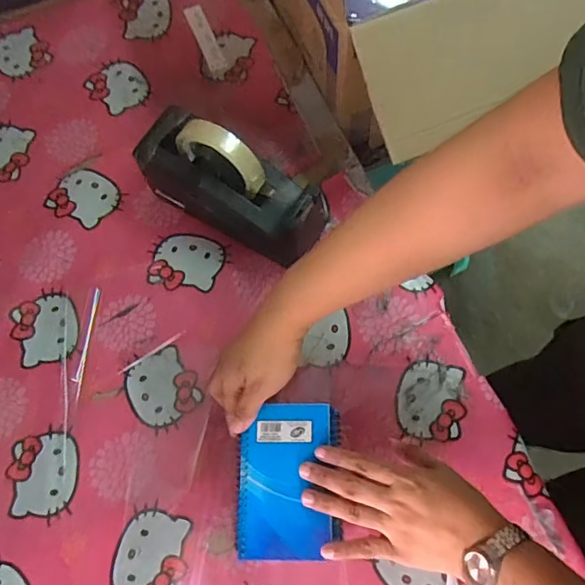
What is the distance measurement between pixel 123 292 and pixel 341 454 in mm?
305

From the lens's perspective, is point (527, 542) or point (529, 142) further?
point (527, 542)

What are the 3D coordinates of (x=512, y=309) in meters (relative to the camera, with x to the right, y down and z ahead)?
(0.579, 0.046, 1.312)

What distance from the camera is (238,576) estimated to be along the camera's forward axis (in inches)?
18.67

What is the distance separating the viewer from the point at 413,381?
0.531 meters

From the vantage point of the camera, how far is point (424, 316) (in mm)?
554

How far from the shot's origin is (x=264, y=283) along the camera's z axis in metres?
0.573

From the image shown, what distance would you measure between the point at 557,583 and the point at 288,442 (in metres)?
0.228

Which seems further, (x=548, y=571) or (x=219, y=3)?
(x=219, y=3)

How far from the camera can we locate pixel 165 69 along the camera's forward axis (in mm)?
653

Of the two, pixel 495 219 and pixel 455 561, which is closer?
pixel 495 219

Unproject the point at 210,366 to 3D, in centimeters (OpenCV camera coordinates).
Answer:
(-8.9, 8.0, 54.0)

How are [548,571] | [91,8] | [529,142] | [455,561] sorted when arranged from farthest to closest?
[91,8] > [455,561] > [548,571] > [529,142]

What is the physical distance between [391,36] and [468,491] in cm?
43.5

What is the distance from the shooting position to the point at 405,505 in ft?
1.361

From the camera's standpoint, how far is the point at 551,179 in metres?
0.324

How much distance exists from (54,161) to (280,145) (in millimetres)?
284

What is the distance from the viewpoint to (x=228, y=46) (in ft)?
2.203

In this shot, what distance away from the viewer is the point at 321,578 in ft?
1.560

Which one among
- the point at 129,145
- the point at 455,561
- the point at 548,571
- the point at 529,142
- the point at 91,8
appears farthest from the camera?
the point at 91,8

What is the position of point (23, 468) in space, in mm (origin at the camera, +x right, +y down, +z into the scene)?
(-275, 180, 508)

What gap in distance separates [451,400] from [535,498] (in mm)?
118

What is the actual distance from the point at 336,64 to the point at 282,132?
4.14 inches
